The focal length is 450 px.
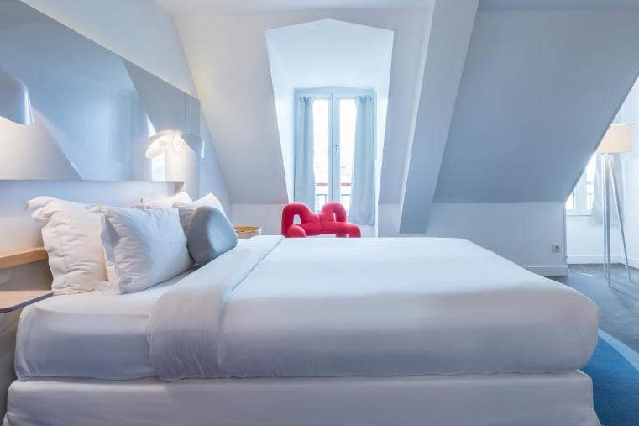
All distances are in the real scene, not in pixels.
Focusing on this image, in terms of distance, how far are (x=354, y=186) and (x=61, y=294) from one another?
4334 millimetres

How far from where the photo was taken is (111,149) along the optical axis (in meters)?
2.55

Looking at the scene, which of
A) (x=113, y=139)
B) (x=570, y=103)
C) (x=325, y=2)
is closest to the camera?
(x=113, y=139)

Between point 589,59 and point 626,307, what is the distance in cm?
211

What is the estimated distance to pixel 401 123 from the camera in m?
4.41

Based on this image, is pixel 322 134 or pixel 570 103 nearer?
pixel 570 103

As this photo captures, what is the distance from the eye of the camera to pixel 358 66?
16.1ft

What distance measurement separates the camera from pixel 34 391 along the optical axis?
1.70 m

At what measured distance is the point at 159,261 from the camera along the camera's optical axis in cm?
201

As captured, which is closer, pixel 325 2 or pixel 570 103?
pixel 325 2

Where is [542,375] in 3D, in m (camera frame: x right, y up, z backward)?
(0.82, -0.60, -1.63)

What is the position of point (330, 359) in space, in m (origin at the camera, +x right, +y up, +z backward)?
(0.04, -0.52, -1.61)

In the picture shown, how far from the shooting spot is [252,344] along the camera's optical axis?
1.60m

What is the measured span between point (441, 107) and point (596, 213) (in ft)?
10.8

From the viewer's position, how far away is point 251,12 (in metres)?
3.51

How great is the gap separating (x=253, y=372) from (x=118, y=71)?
193 cm

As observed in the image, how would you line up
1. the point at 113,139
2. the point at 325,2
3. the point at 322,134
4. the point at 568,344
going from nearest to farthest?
the point at 568,344
the point at 113,139
the point at 325,2
the point at 322,134

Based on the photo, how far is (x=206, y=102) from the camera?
4.31 m

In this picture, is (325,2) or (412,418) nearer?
(412,418)

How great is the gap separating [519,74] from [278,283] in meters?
3.03

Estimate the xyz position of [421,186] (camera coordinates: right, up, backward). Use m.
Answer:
(1.07, 0.27, -4.61)

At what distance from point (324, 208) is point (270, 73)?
1471mm

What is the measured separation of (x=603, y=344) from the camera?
2838 mm
